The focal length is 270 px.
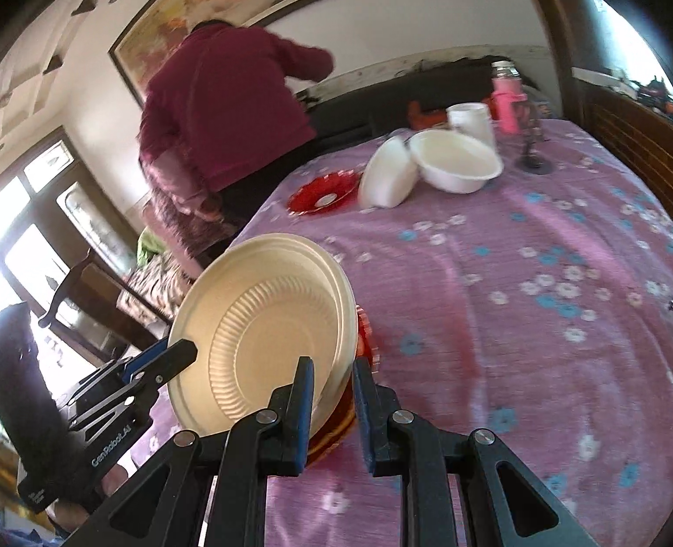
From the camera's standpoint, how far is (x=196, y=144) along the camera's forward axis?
2.134ft

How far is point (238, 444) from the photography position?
5.9cm

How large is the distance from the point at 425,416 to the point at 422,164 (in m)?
0.320

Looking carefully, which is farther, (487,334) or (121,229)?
(121,229)

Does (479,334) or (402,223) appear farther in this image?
(402,223)

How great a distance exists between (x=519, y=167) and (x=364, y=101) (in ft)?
4.195

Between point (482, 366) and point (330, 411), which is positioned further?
point (482, 366)

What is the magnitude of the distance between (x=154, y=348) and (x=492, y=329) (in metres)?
0.293

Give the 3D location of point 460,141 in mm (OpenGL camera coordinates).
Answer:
(213, 231, -388)

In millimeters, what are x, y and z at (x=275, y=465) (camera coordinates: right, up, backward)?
(-17, -52, -58)

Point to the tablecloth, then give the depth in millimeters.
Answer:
[531, 299], 222 millimeters

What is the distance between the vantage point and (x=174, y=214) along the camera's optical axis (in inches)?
32.41

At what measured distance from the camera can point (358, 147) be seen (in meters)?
0.730

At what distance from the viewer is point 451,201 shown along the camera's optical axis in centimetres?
38.4

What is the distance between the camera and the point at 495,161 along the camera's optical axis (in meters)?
0.345

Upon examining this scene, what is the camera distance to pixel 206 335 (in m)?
0.190

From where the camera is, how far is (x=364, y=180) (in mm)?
366

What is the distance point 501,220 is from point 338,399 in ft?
1.081
